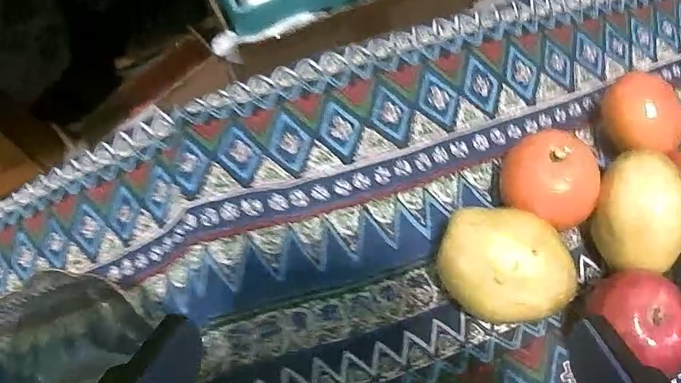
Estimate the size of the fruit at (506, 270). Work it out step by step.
Real size: about 5.9 cm
Opposite edges: (506, 208), (506, 322)
Size in the image = 322 - 208 = 114 px
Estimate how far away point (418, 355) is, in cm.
23.9
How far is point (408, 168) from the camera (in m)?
0.29
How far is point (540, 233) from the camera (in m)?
0.22
